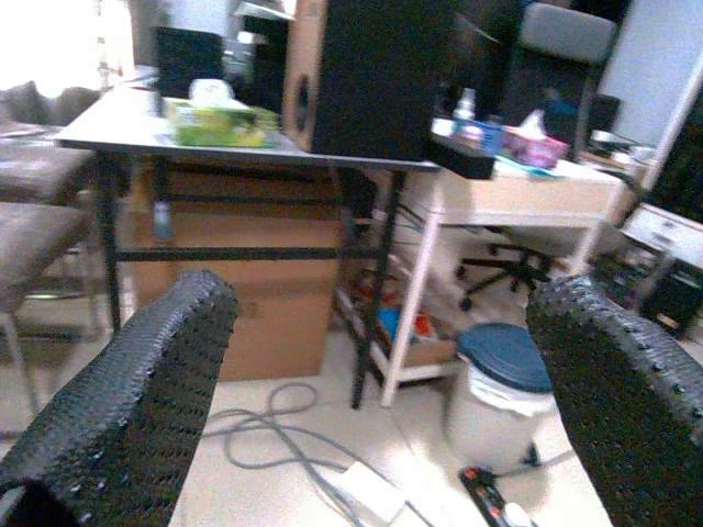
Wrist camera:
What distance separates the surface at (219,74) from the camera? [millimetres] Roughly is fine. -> 961
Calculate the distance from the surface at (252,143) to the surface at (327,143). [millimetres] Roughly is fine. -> 144
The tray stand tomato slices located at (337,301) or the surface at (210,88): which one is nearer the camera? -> not in the image
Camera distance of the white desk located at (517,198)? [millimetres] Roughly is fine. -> 1067
